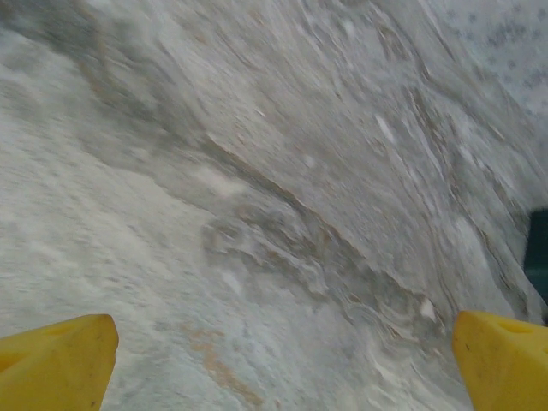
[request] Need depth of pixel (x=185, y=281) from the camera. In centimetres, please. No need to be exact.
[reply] 19 cm.
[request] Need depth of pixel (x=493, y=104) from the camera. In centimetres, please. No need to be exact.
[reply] 50 cm.
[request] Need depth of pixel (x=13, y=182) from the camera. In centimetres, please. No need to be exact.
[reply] 16 cm.
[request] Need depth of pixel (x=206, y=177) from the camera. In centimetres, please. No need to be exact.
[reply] 22 cm.
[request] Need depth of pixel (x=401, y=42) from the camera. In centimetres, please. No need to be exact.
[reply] 39 cm.
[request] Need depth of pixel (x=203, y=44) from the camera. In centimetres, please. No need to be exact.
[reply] 24 cm.
